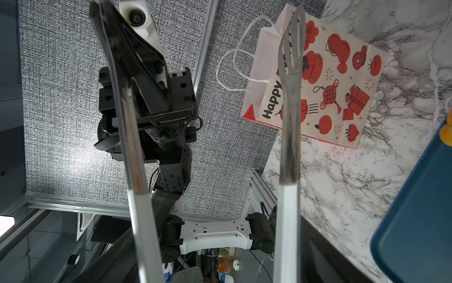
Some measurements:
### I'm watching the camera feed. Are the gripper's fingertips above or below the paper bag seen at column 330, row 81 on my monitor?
Below.

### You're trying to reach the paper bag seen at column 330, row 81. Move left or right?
Right.

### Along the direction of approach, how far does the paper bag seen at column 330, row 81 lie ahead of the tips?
Approx. 27.6 centimetres.

